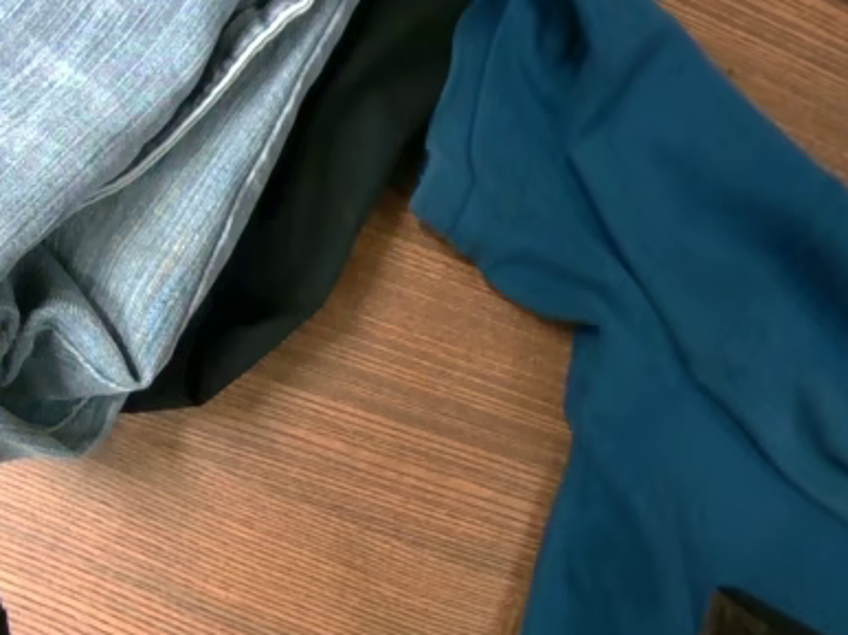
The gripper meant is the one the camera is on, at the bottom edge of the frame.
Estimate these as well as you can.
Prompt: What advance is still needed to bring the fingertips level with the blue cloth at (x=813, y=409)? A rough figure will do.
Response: ~18 cm

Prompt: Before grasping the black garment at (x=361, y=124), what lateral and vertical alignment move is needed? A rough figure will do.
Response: Right: 0 cm; up: 4 cm

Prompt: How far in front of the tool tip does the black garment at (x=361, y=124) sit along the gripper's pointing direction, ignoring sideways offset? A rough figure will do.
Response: ~18 cm

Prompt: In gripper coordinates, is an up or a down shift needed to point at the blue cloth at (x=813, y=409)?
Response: Down

